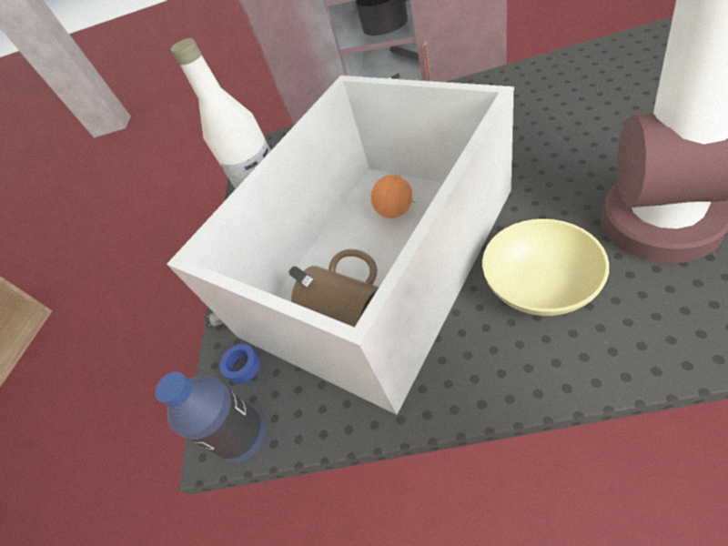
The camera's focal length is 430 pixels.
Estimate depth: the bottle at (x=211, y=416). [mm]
426 millimetres
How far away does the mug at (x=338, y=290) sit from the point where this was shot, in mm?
525 millimetres
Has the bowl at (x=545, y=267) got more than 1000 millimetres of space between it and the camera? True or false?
False
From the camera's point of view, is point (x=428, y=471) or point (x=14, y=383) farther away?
Point (x=14, y=383)
